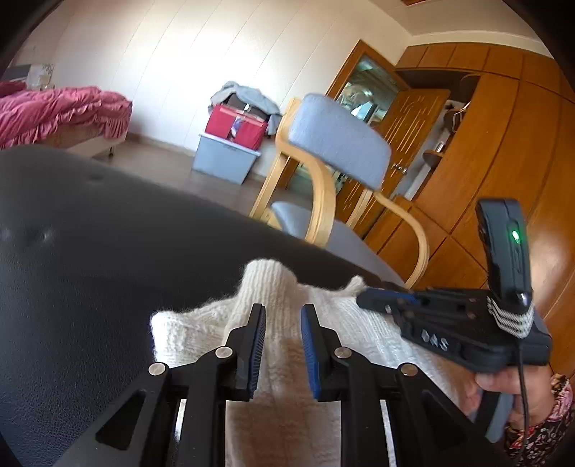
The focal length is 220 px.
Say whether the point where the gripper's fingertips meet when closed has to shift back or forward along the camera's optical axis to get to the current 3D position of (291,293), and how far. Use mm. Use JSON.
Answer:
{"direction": "forward", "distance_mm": 52}

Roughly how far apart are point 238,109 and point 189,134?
664 mm

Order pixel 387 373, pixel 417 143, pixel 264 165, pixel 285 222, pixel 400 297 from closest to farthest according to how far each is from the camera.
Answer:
pixel 387 373 → pixel 400 297 → pixel 285 222 → pixel 417 143 → pixel 264 165

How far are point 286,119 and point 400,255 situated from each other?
1098 mm

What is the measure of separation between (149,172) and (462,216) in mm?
2027

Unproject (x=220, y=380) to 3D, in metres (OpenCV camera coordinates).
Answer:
(-0.022, 0.045, 0.066)

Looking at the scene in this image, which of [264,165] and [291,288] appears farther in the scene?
[264,165]

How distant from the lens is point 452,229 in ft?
3.16

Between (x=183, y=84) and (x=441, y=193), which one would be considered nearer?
(x=441, y=193)

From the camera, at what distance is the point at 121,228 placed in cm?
16.9

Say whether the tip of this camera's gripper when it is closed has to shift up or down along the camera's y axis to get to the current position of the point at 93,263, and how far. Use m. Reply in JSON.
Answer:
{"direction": "up", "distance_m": 0.026}

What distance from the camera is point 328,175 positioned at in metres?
0.40

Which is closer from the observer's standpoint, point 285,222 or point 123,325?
point 123,325

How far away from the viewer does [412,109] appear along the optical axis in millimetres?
1616

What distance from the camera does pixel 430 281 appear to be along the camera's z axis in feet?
3.39

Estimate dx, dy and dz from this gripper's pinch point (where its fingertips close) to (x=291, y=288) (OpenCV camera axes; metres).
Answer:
(0.008, -0.004, 0.056)

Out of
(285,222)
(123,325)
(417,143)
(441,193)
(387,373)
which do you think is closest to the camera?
(387,373)

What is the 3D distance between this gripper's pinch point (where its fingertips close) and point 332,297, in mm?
103

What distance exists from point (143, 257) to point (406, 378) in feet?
0.64

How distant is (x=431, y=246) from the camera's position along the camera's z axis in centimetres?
107.8

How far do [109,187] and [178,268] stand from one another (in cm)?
15.1

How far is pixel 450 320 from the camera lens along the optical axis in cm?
11.6

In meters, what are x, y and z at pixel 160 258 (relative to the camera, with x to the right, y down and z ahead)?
(-0.106, 0.005, 0.172)

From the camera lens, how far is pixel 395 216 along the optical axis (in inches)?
54.90

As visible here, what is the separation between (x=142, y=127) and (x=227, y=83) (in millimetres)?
973

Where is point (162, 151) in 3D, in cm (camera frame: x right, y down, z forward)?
(-113.7, -95.8, 171.6)

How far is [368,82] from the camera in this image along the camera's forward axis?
6.109 ft
